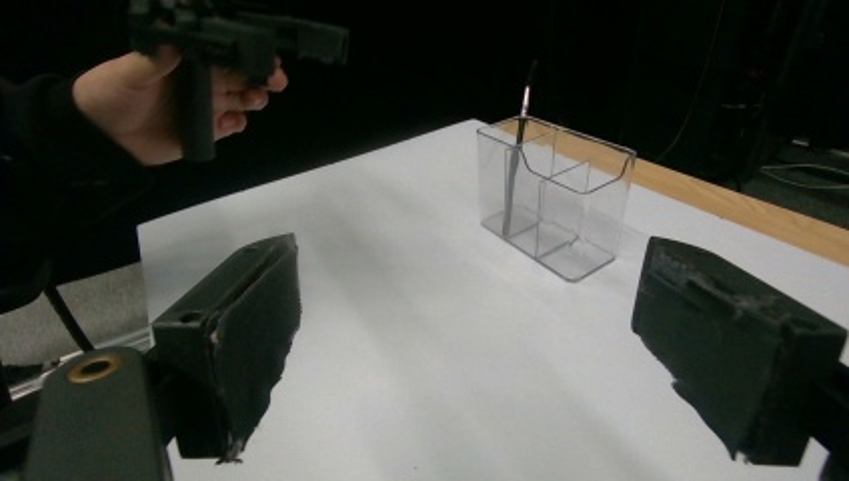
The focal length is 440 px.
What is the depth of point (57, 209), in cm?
32.1
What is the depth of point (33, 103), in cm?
28.4
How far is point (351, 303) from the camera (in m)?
0.371
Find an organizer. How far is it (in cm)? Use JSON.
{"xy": [567, 169], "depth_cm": 38.5}
